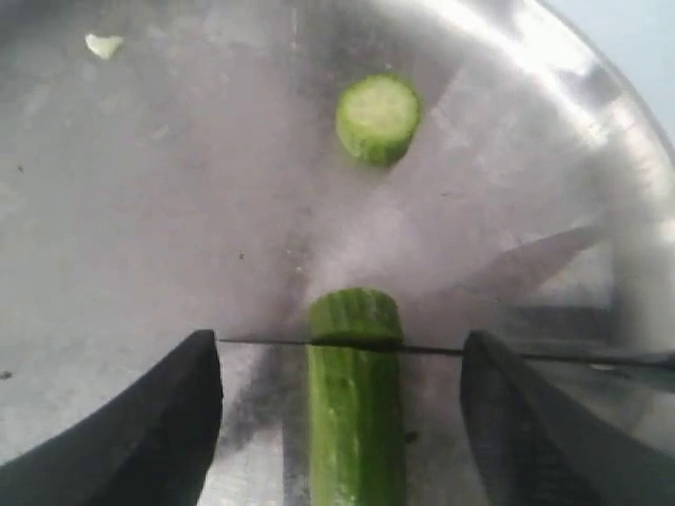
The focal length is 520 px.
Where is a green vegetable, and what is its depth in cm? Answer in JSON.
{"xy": [358, 410], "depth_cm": 12.7}
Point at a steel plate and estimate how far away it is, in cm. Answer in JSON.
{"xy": [157, 211], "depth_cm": 16.2}
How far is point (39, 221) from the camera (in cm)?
15.9
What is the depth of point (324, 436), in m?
0.128
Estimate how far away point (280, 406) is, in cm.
15.0
